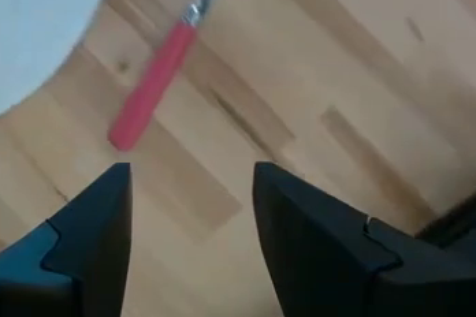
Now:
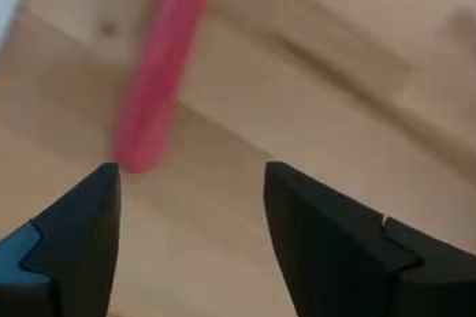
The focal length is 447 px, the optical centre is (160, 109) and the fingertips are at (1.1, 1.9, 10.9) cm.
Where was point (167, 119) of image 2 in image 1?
[145, 124]
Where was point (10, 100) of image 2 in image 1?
[63, 90]
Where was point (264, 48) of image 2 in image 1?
[207, 98]
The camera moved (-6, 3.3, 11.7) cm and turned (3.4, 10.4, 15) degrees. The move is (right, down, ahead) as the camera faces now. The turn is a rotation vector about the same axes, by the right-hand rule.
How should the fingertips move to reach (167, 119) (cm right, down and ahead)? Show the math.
Same point in image 1: (145, 124)
Lens distortion: small
Corrected for the turn = (145, 124) rotated by (-3.4, -10.4, -15) degrees = (71, 165)
Disparity in x = 71 - 167 = -96 px
Pixels from centre = 71 - 160 = -89 px
Depth = (focal length * move right - pixels from centre * move ahead) / disparity = (447 * (-6) - (-89) * 11.7) / (-96) = (-2682 - (-1041.3)) / (-96) = -1640.7 / (-96) = 17.1 cm
Right of the camera = (x - centre x) * depth / focal length = (167 - 160) * 17.1 / 447 = 0.3 cm
Down from the camera = (y - centre y) * depth / focal length = (119 - 109) * 17.1 / 447 = 0.4 cm
From the fingertips = (right, down, depth) - fingertips = (0.3, 0.4, 17.1) - (1.1, 1.9, 10.9) = (-0.8, -1.5, 6.2) cm
Is that point where the fingertips would close? no
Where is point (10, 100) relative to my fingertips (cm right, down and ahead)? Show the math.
Same point in image 1: (63, 90)
Lens distortion: small
Corrected for the turn = (63, 90) rotated by (-3.4, -10.4, -15) degrees = (-24, 154)
Disparity in y = 154 - 100 = 54 px
Pixels from centre = 154 - 109 = 45 px
Depth = (focal length * move down - pixels from centre * move ahead) / disparity = (447 * 3.3 - 45 * 11.7) / 54 = (1475.1 - 526.5) / 54 = 948.6 / 54 = 17.6 cm
Right of the camera = (x - centre x) * depth / focal length = (10 - 160) * 17.6 / 447 = -5.9 cm
Down from the camera = (y - centre y) * depth / focal length = (100 - 109) * 17.6 / 447 = -0.4 cm
From the fingertips = (right, down, depth) - fingertips = (-5.9, -0.4, 17.6) - (1.1, 1.9, 10.9) = (-7.0, -2.3, 6.7) cm
Is that point where the fingertips would close? no
